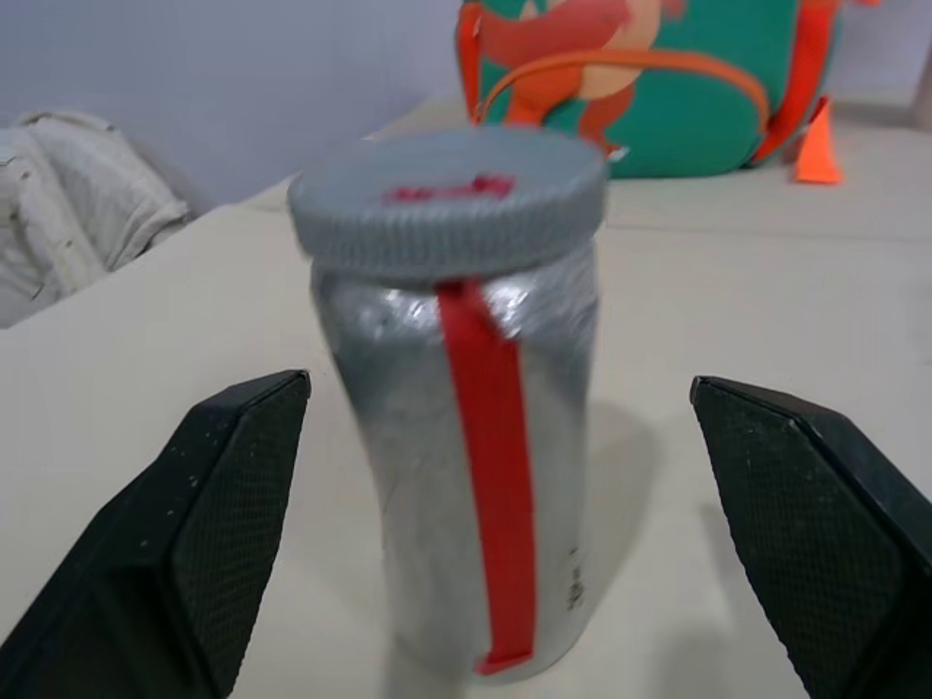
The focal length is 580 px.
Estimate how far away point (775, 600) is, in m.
0.076
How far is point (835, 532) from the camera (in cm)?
6.6
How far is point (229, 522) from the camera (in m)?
0.069
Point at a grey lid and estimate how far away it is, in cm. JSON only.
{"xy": [490, 200], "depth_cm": 7.9}
